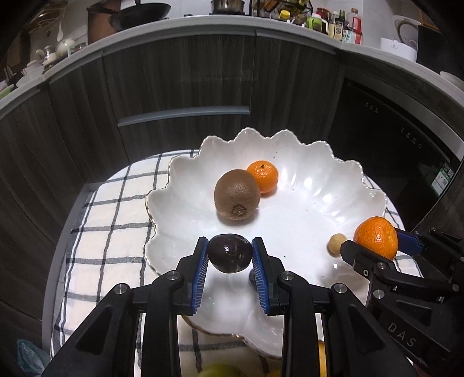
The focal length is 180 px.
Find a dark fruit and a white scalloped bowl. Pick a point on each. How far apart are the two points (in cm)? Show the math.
Dark fruit: at (229, 251), depth ≈ 10.1 cm
White scalloped bowl: at (321, 198), depth ≈ 24.5 cm
Gap across the image ≈ 14.2 cm
Depth gap = 24.5 − 10.1 = 14.4 cm
Straight-line distance = √(gap across the image² + depth gap²) = √(14.2² + 14.4²) = 20.2 cm
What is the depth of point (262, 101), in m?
0.649
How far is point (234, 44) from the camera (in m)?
0.464
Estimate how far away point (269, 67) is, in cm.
54.0
